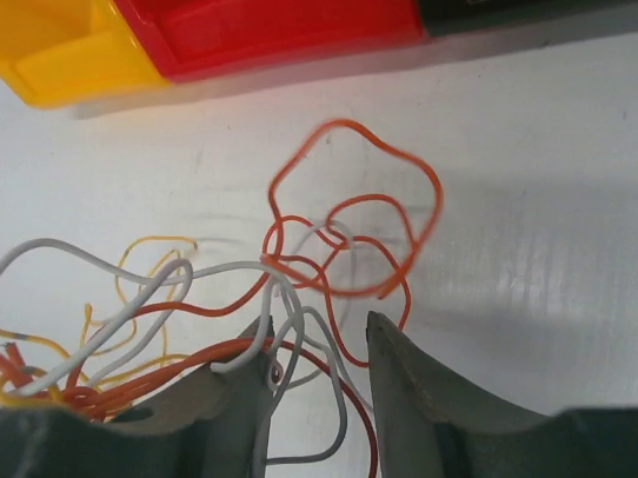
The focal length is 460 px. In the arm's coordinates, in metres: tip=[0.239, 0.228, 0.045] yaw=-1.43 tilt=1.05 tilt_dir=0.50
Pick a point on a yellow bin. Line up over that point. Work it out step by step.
Yellow bin: at (78, 57)
Spot straight below the gripper: (375, 317)
Gap right in the picture ≈ -0.134 m
Gap up in the picture ≈ 0.124 m
Picture right, in the arm's axes = (cos(yaw), sin(yaw)) = (cos(-1.43), sin(-1.43)) = (0.140, -0.990)
Picture up, in the arm's axes = (-sin(yaw), cos(yaw)) = (0.990, 0.140)
Move = gap right × picture right + gap up × picture up = -0.134 × (0.140, -0.990) + 0.124 × (0.990, 0.140) = (0.104, 0.150) m
Goal = tip + move = (0.239, 0.228) + (0.104, 0.150) = (0.343, 0.378) m
Distance to move = √(0.104² + 0.150²) = 0.183 m
Lined up before the move (within 0.02 m)? 0.183 ≥ 0.02, so no
